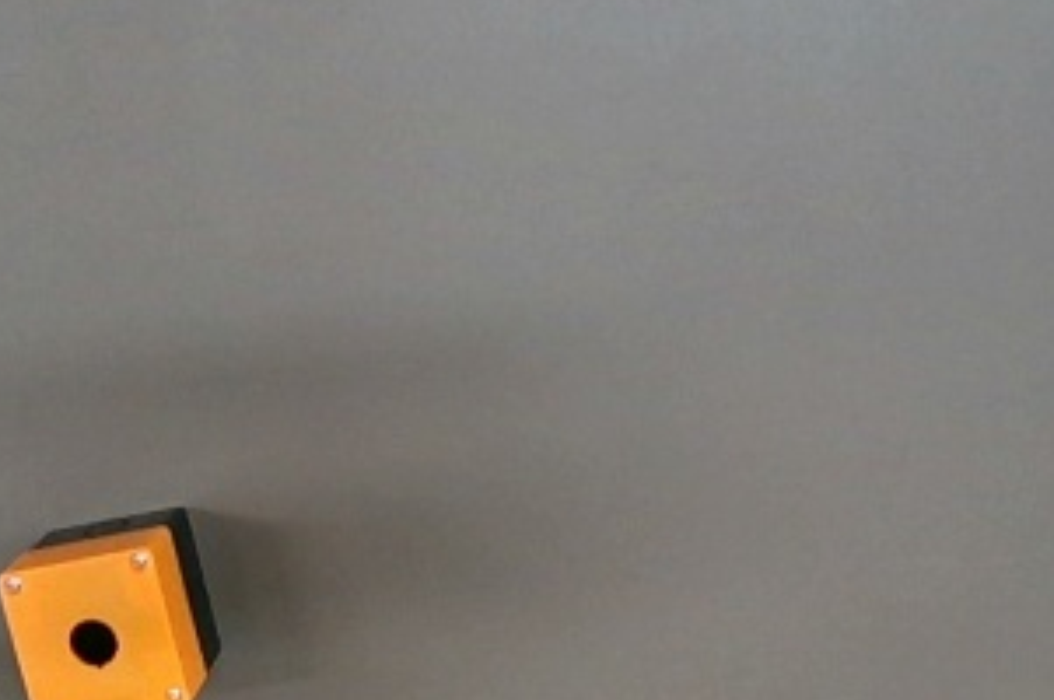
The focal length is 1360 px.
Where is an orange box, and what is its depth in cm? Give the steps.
Pixel: (110, 621)
Opposite edges: (17, 647), (207, 599)
Span in pixels = √((207 − 17)² + (647 − 599)²) = 196 px
True span ≈ 8.6 cm
Depth = focal length × true span / span in pixels = 1360 × 8.6 / 196 = 59.7 cm
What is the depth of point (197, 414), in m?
0.651
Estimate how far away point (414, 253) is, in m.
0.635
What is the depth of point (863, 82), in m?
0.616
